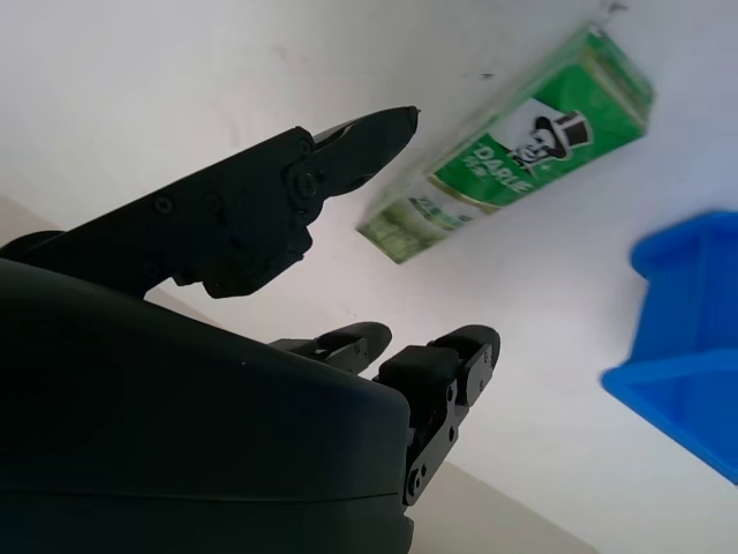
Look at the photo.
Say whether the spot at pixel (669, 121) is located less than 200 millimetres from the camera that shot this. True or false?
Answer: True
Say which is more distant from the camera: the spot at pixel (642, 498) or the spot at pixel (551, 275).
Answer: The spot at pixel (642, 498)
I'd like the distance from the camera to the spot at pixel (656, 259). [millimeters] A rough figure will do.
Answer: 174 millimetres
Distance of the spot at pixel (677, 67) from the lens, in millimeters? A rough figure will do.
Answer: 134 millimetres
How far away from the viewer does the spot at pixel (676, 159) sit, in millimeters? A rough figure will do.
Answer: 152 millimetres
